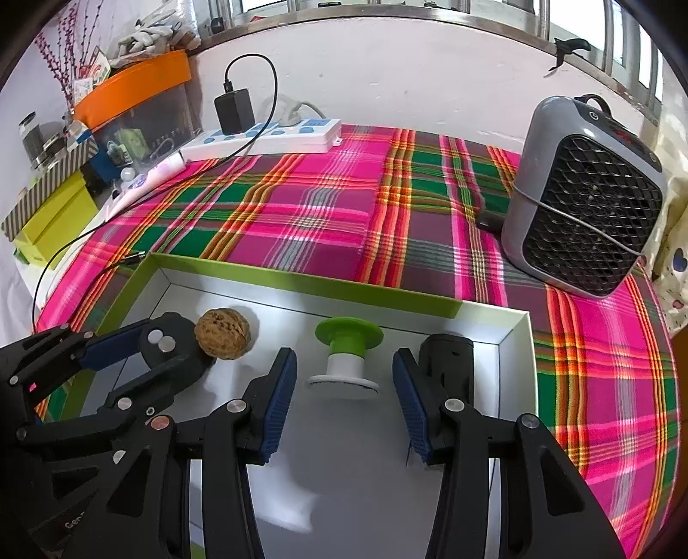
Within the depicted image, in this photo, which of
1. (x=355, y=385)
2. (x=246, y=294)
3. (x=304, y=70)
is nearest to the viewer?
(x=355, y=385)

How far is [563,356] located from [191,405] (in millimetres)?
231

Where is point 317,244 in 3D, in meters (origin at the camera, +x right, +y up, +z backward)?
(-0.018, 0.032, -0.193)

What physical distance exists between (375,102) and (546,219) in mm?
367

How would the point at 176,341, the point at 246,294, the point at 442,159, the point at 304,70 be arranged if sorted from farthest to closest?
the point at 304,70, the point at 442,159, the point at 246,294, the point at 176,341

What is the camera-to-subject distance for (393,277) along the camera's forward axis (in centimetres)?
17.1

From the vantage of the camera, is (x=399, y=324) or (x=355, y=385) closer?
(x=355, y=385)

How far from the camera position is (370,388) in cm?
10.2

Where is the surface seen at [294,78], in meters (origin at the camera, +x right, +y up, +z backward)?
(-0.084, 0.370, -0.355)

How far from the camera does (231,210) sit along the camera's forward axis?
231 millimetres

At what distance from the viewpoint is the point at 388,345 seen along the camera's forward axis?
140 mm

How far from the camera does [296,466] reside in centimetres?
10.4

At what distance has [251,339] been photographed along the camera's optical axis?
0.482ft

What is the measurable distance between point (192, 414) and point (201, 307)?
0.241 ft

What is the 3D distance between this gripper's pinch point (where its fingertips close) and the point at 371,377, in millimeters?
17

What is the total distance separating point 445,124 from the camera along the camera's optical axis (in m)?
0.356

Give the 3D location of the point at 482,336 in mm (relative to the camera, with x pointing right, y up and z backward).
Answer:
(77, -27, -130)

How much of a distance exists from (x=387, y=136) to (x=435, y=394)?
35.4 cm

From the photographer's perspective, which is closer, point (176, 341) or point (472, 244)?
point (176, 341)

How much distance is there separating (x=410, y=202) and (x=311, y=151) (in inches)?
6.08

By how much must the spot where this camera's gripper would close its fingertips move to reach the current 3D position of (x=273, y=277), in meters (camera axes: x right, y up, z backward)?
(-0.037, 0.042, -0.007)

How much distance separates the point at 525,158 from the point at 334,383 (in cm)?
16.7

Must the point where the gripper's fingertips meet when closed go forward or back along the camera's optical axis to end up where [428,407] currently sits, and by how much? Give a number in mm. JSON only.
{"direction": "back", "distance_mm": 53}

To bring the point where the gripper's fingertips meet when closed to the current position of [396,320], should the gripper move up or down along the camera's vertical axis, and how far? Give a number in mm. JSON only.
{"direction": "up", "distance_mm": 19}

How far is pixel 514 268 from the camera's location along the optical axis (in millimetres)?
167

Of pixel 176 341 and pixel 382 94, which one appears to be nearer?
pixel 176 341

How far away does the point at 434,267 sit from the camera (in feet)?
0.575
